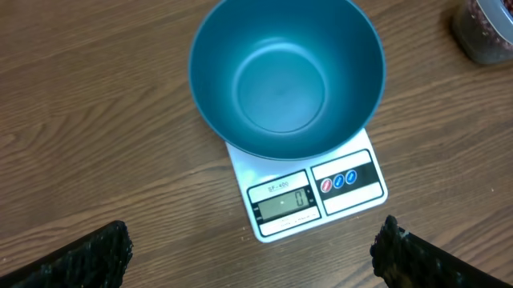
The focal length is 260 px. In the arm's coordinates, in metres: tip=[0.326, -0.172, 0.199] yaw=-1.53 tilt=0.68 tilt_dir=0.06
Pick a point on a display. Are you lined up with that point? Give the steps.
Display: pixel (289, 202)
Spot straight below the gripper: (258, 215)
Error right in the image ~ 0.034 m
Error up in the image ~ 0.014 m
Image right, in the arm's axes = (cos(yaw), sin(yaw)) = (cos(-1.53), sin(-1.53)) = (0.041, -0.999)
Image up, in the arm's axes = (-sin(yaw), cos(yaw)) = (0.999, 0.041)
Move = error right * image right + error up * image up = 0.034 * (0.041, -0.999) + 0.014 * (0.999, 0.041) = (0.015, -0.033) m
New position = tip + move = (0.326, -0.172) + (0.015, -0.033) = (0.341, -0.205) m
Length of the move = sqrt(0.015**2 + (-0.033)**2) = 0.036 m
Lined up (within 0.02 m)? 0.036 >= 0.02, so no
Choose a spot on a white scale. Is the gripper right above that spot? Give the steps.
White scale: pixel (303, 193)
Spot straight below the gripper: (258, 215)
Error right in the image ~ 0.049 m
Error up in the image ~ 0.024 m
Image right, in the arm's axes = (cos(yaw), sin(yaw)) = (cos(-1.53), sin(-1.53)) = (0.041, -0.999)
Image up, in the arm's axes = (-sin(yaw), cos(yaw)) = (0.999, 0.041)
Move = error right * image right + error up * image up = 0.049 * (0.041, -0.999) + 0.024 * (0.999, 0.041) = (0.026, -0.048) m
New position = tip + move = (0.326, -0.172) + (0.026, -0.048) = (0.352, -0.220) m
Length of the move = sqrt(0.026**2 + (-0.048)**2) = 0.055 m
Lined up (within 0.02 m)? 0.055 >= 0.02, so no
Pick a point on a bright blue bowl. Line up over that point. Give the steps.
Bright blue bowl: pixel (287, 67)
Spot straight below the gripper: (258, 215)
Error right in the image ~ 0.032 m
Error up in the image ~ 0.161 m
Image right, in the arm's axes = (cos(yaw), sin(yaw)) = (cos(-1.53), sin(-1.53)) = (0.041, -0.999)
Image up, in the arm's axes = (-sin(yaw), cos(yaw)) = (0.999, 0.041)
Move = error right * image right + error up * image up = 0.032 * (0.041, -0.999) + 0.161 * (0.999, 0.041) = (0.162, -0.025) m
New position = tip + move = (0.326, -0.172) + (0.162, -0.025) = (0.488, -0.197) m
Length of the move = sqrt(0.162**2 + (-0.025)**2) = 0.164 m
Lined up already (within 0.02 m)? 0.164 >= 0.02, so no
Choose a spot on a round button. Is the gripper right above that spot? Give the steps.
Round button: pixel (351, 175)
Spot straight below the gripper: (258, 215)
Error right in the image ~ 0.102 m
Error up in the image ~ 0.043 m
Image right, in the arm's axes = (cos(yaw), sin(yaw)) = (cos(-1.53), sin(-1.53)) = (0.041, -0.999)
Image up, in the arm's axes = (-sin(yaw), cos(yaw)) = (0.999, 0.041)
Move = error right * image right + error up * image up = 0.102 * (0.041, -0.999) + 0.043 * (0.999, 0.041) = (0.047, -0.100) m
New position = tip + move = (0.326, -0.172) + (0.047, -0.100) = (0.373, -0.272) m
Length of the move = sqrt(0.047**2 + (-0.100)**2) = 0.110 m
Lined up (within 0.02 m)? 0.110 >= 0.02, so no
